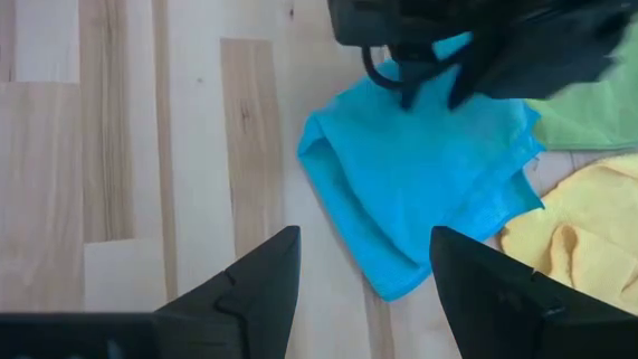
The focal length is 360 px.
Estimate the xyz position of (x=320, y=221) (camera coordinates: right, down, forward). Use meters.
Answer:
(0.001, 0.031, 0.266)

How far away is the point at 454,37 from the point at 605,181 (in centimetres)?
26.9

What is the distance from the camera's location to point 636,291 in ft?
1.082

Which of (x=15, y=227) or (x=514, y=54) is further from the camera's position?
(x=15, y=227)

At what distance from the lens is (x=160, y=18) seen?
0.832ft

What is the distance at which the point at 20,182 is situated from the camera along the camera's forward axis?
216mm

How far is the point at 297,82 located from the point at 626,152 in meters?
0.367

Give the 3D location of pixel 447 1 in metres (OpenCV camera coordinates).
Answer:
(0.072, -0.099, 0.198)

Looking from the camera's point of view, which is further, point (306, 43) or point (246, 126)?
point (306, 43)

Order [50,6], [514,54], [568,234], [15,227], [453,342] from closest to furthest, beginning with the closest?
[514,54] < [15,227] < [50,6] < [453,342] < [568,234]

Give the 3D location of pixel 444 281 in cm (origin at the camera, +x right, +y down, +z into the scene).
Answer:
(3.3, 2.7, 9.4)

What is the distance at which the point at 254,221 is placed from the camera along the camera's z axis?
252 mm

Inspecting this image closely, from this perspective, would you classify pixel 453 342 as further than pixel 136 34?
Yes

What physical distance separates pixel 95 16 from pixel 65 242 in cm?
14.6

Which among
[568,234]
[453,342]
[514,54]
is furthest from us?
[568,234]

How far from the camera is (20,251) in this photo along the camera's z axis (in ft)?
0.691

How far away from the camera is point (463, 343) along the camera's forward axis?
8.5 cm

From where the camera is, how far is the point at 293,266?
0.303ft

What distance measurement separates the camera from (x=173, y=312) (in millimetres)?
58

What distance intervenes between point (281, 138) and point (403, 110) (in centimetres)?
9.6

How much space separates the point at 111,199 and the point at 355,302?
0.177 meters

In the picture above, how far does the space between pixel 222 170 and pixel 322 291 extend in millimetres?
109

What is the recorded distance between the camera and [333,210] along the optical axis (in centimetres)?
26.6
